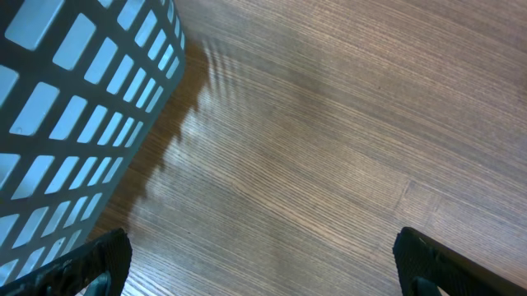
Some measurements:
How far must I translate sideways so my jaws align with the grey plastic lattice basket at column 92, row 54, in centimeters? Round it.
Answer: Left by 9 centimeters
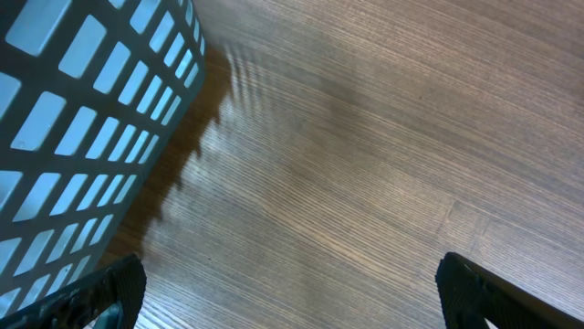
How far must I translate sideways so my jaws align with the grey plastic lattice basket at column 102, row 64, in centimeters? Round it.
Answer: Left by 9 centimeters
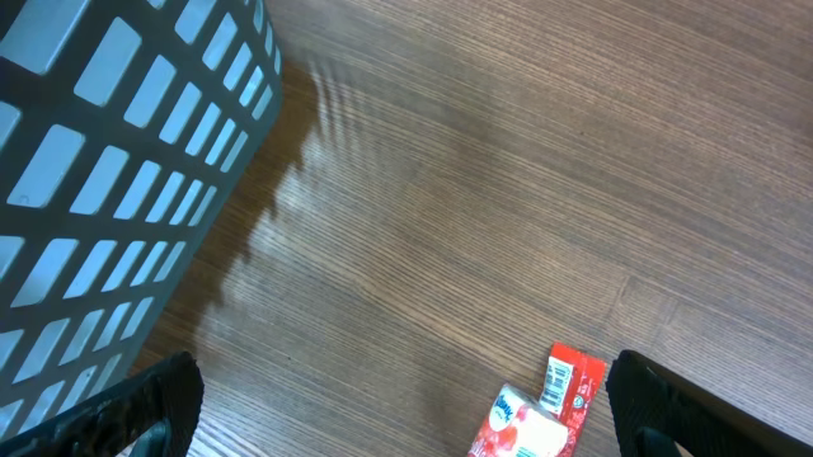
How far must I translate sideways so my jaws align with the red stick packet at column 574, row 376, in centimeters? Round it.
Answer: Right by 11 centimeters
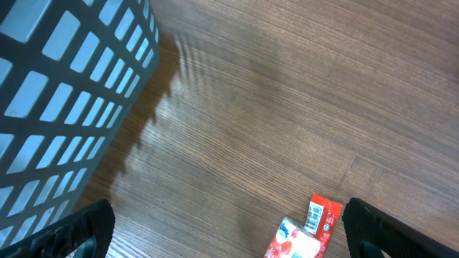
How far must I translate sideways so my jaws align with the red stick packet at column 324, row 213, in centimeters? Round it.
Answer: Right by 11 centimeters
